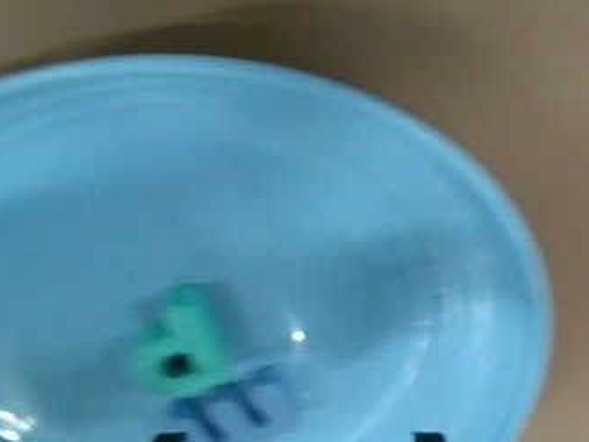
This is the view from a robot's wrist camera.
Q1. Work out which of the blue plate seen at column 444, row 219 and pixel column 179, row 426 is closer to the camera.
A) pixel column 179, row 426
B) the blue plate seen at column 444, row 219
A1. B) the blue plate seen at column 444, row 219

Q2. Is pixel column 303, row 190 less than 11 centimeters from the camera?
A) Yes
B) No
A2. B) No

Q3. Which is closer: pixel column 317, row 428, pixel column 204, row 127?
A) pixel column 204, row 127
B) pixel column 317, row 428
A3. A) pixel column 204, row 127

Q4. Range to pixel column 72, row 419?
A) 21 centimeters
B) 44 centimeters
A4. A) 21 centimeters

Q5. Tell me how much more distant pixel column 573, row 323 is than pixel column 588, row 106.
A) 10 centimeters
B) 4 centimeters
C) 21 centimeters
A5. B) 4 centimeters

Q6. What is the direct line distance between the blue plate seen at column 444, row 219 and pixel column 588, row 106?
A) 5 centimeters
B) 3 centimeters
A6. A) 5 centimeters

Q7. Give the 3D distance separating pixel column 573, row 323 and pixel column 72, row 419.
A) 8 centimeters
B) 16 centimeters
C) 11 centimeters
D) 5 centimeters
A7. B) 16 centimeters

